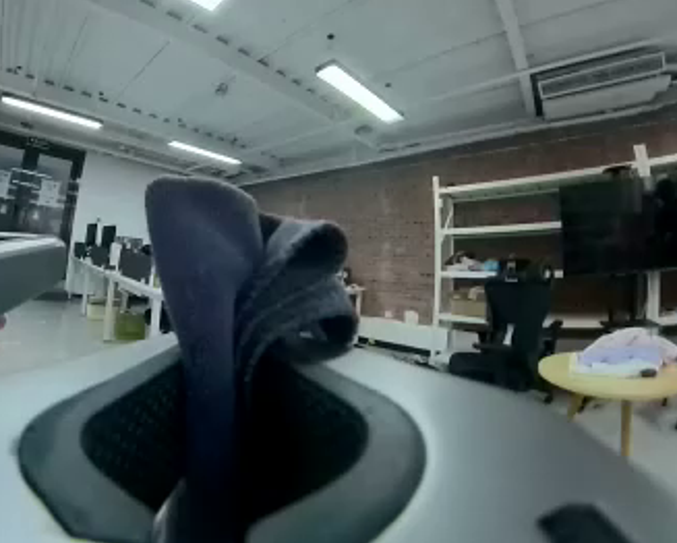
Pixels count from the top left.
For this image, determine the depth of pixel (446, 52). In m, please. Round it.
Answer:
Approx. 2.41 metres
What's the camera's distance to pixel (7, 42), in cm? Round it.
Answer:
Approx. 121 centimetres
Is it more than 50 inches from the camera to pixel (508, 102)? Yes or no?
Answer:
Yes
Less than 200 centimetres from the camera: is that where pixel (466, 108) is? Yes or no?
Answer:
No
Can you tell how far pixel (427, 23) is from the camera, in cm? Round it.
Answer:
Approx. 201 centimetres
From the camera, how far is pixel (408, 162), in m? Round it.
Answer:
Approx. 4.23 metres
